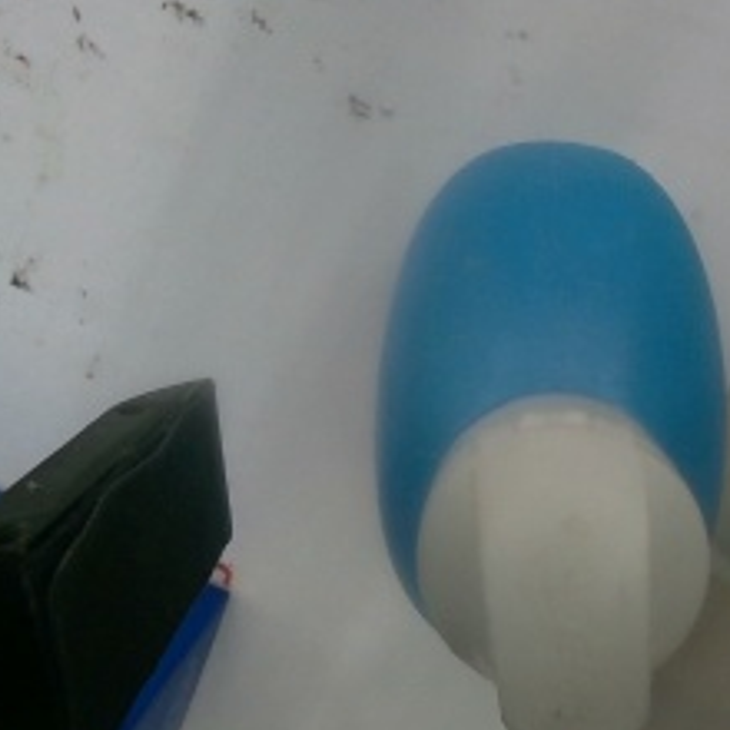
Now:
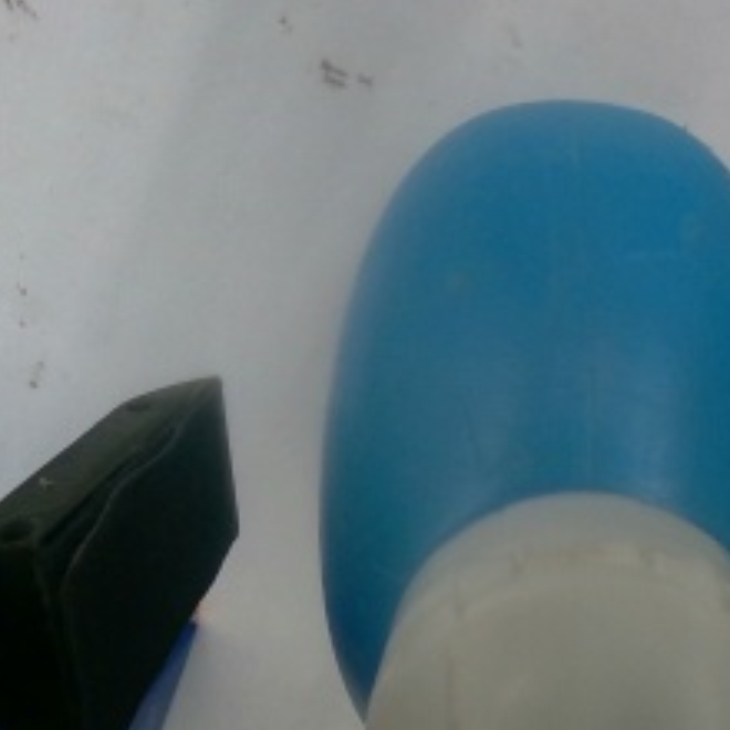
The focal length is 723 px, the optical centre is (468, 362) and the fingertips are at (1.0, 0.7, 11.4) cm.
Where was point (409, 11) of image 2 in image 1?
[425, 54]
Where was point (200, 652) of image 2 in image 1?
[231, 618]
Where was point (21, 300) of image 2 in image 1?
[82, 301]
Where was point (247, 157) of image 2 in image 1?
[282, 178]
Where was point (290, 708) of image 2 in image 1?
[313, 671]
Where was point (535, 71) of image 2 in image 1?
[534, 105]
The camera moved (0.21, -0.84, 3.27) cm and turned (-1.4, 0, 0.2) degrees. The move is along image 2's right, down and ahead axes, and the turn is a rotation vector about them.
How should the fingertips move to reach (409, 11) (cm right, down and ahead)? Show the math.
Match in image 1: (425, 54)
Lens distortion: small
Without the rotation = (425, 54) rotated by (1.4, 0, -0.2) degrees = (423, 33)
Disparity in y = 33 − 11 = 22 px
Pixels from centre = 33 − 362 = -329 px
Depth = (focal length × move down − pixels from centre × move ahead) / disparity = (723 × (-0.84) − (-329) × 3.27) / 22 = (-607.32 − (-1075.83)) / 22 = 468.51 / 22 = 21.3 cm
Right of the camera = (x − centre x) × depth / focal length = (409 − 468) × 21.3 / 723 = -1.7 cm
Down from the camera = (y − centre y) × depth / focal length = (11 − 362) × 21.3 / 723 = -10.3 cm
Offset = (right, down, depth) − fingertips = (-1.7, -10.3, 21.3) − (1.0, 0.7, 11.4) = (-2.7, -11.0, 9.9) cm
Is that point where the fingertips would close? no
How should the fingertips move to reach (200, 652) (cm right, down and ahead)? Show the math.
Match in image 1: (231, 618)
Lens distortion: small
Without the rotation = (231, 618) rotated by (1.4, 0, -0.2) degrees = (234, 599)
Disparity in y = 599 − 652 = -53 px
Pixels from centre = 599 − 362 = 237 px
Depth = (focal length × move down − pixels from centre × move ahead) / disparity = (723 × (-0.84) − 237 × 3.27) / (-53) = (-607.32 − 774.99) / (-53) = -1382.31 / (-53) = 26.1 cm
Right of the camera = (x − centre x) × depth / focal length = (200 − 468) × 26.1 / 723 = -9.7 cm
Down from the camera = (y − centre y) × depth / focal length = (652 − 362) × 26.1 / 723 = 10.5 cm
Offset = (right, down, depth) − fingertips = (-9.7, 10.5, 26.1) − (1.0, 0.7, 11.4) = (-10.7, 9.8, 14.7) cm
Is that point where the fingertips would close? no
